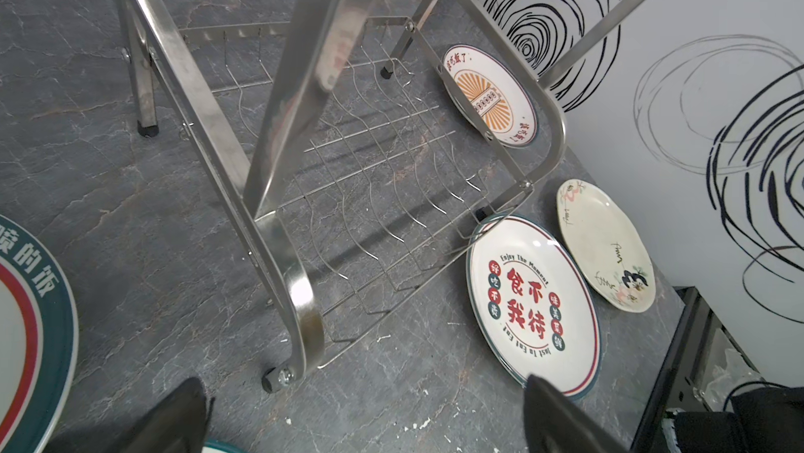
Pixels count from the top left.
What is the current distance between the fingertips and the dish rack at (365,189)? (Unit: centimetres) 29.4 cm
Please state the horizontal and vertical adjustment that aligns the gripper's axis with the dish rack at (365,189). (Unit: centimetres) right 0.2 cm; down 7.6 cm
